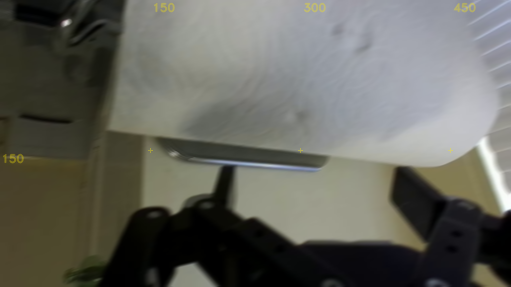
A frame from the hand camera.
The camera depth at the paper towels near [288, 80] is 16.8cm.
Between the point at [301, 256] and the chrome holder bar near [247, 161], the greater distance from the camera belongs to the chrome holder bar near [247, 161].
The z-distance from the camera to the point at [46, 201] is 97.4cm.
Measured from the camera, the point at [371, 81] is 18.2cm away.
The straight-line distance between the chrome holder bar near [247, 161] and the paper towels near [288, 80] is 10.3cm.
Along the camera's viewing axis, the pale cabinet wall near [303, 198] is 27.9cm out.
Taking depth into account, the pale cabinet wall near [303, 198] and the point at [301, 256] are 20.4cm apart.
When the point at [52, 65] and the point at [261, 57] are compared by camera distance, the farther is the point at [52, 65].
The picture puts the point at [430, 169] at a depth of 35.6cm.
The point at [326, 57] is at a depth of 16.8cm.
